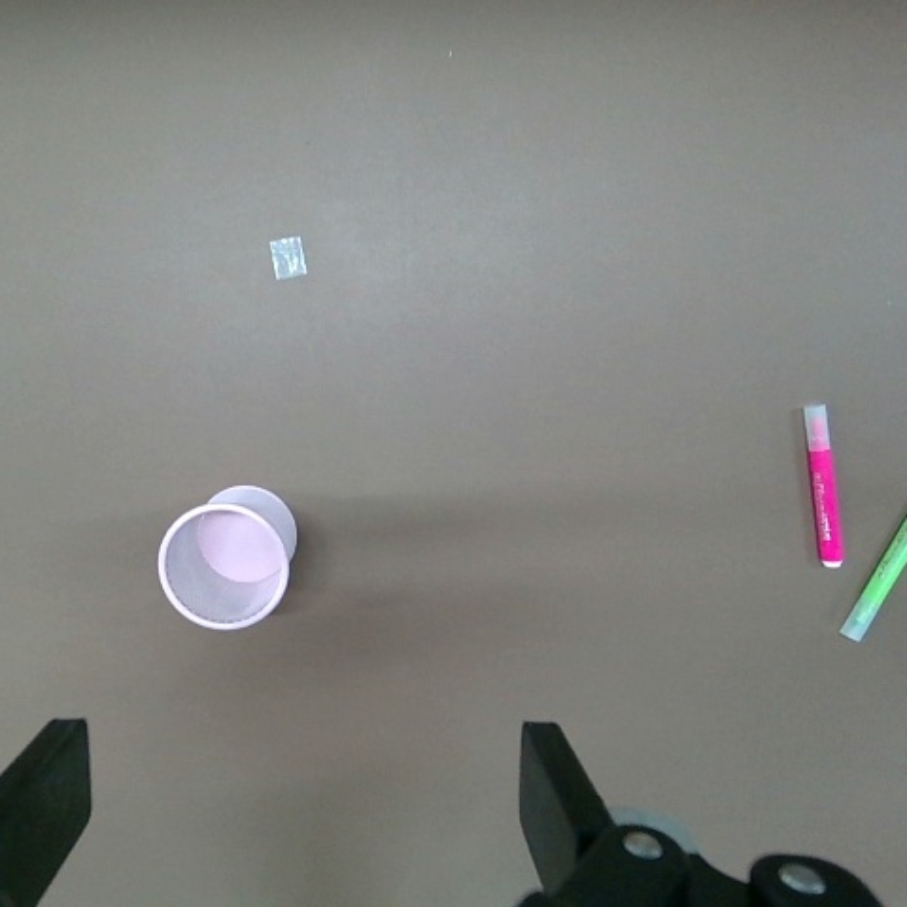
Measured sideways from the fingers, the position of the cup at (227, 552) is 3.7 inches left.
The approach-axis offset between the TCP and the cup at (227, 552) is 17.0 inches.
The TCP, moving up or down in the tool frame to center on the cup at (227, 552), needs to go 2.0 inches down.
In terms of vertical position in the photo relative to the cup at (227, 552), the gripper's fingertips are further down.
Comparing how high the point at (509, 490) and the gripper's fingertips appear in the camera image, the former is higher.
